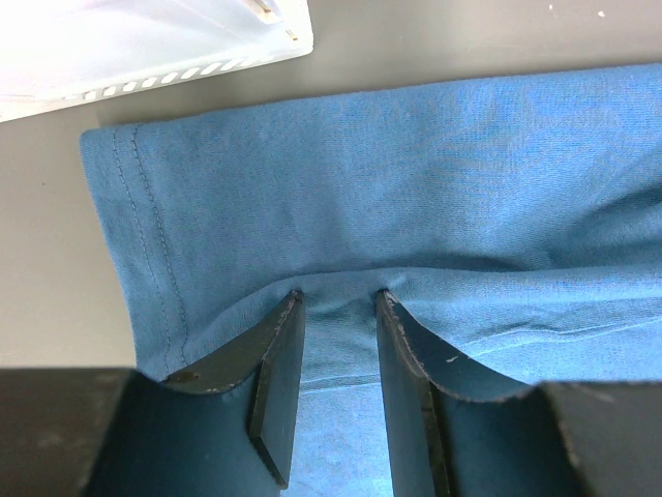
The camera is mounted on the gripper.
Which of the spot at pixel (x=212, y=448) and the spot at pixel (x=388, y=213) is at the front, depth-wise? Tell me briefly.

The spot at pixel (x=212, y=448), I think.

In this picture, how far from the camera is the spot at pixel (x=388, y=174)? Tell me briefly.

13.0 cm, roughly.

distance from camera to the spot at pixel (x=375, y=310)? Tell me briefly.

14.4 cm, roughly.

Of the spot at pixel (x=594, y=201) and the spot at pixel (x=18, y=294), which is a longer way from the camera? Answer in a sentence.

The spot at pixel (x=18, y=294), it's more distant.

